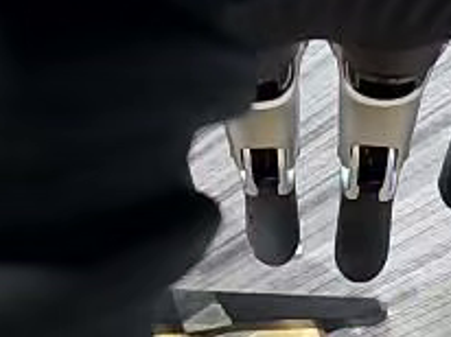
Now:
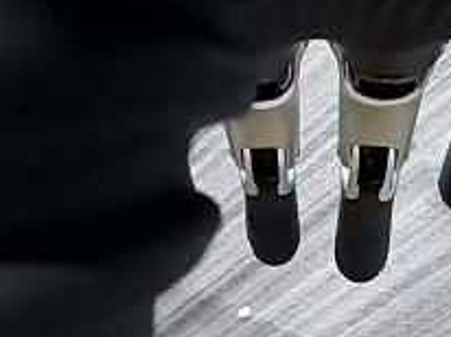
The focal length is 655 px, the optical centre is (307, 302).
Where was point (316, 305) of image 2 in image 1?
hidden
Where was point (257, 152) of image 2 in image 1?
on the gripper
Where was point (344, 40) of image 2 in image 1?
on the gripper
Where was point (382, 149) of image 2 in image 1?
on the gripper
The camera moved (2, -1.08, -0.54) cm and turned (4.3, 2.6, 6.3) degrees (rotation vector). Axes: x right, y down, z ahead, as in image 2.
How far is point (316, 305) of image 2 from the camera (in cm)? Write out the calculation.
Match in image 1: hidden, so can't triangulate
Depth by eye: about 66.6 cm
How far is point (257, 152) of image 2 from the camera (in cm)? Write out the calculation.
Match in image 1: it moves with the camera, so can't triangulate
Depth by eye: about 16.0 cm
